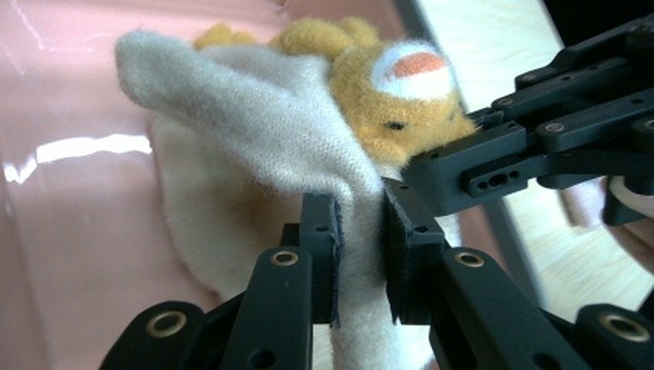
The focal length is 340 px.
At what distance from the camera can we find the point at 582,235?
0.399 metres

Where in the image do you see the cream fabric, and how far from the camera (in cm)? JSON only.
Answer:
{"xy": [361, 255], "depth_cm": 9.2}

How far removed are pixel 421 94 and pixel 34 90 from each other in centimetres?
16.9

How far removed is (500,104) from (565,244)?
12.68 inches

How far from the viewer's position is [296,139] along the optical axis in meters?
0.088

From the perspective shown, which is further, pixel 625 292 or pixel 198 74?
pixel 625 292

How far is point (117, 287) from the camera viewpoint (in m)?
0.147

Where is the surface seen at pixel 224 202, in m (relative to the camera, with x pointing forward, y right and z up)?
(0.159, -0.049, -0.008)

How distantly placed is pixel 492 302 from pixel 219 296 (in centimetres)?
14.3

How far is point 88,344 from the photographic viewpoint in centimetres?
13.7

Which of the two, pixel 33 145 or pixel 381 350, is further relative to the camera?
pixel 33 145

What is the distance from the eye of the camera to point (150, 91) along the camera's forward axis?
90mm

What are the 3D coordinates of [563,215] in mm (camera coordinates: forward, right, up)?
(389, 277, -35)

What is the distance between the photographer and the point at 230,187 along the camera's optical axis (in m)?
0.158

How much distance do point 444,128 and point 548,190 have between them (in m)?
0.348

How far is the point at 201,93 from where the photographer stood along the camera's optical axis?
0.088 metres

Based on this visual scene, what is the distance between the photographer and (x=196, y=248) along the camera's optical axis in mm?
161

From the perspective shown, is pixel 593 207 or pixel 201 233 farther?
pixel 593 207
